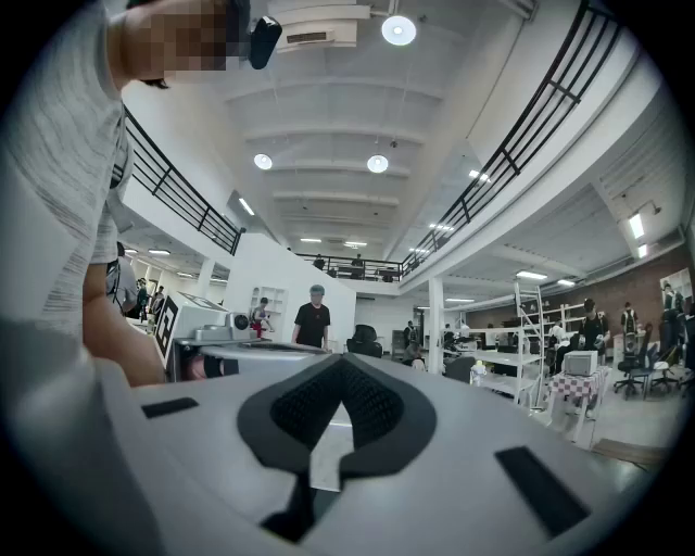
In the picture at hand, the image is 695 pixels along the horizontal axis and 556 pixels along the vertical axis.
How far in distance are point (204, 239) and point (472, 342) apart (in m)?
6.354

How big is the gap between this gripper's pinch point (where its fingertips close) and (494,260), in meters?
4.290

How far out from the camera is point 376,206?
6648 mm

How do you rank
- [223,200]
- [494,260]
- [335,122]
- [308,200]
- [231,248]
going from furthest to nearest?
[308,200] > [231,248] > [223,200] > [335,122] > [494,260]

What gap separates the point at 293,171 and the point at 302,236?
160.10 inches

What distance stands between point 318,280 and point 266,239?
6.954 feet

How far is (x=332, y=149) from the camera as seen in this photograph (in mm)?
4406

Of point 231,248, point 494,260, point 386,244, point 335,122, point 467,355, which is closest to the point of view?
point 467,355

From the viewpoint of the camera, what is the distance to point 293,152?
448.0 centimetres

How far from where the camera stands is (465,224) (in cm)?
254.6

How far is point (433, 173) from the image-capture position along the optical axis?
3.669m

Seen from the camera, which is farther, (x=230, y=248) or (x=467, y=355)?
(x=230, y=248)

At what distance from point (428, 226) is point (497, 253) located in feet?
16.911

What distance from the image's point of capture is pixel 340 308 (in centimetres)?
438.6

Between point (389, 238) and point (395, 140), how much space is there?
4.673 m

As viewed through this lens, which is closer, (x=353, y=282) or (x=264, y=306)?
(x=264, y=306)

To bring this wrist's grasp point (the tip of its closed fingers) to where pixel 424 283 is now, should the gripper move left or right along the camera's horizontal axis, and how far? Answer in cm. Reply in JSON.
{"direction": "right", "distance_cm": 210.9}

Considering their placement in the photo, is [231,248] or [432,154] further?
[231,248]

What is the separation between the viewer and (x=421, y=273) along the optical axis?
13.403 feet

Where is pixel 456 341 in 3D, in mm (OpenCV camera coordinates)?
(2103, 1289, 2658)

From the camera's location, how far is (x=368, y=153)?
447.1cm

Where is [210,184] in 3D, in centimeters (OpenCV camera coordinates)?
(-372.8, -246.8, 337.5)

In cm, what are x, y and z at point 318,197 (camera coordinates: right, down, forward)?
(-111.1, -309.5, 617.4)

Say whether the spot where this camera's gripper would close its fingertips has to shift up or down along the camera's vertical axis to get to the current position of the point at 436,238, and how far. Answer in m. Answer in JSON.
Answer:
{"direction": "up", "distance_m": 1.065}

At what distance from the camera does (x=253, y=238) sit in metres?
4.744

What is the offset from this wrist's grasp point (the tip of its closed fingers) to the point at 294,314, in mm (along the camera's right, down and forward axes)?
(-1373, 1025, 4101)

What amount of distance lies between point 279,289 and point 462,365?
4298 mm
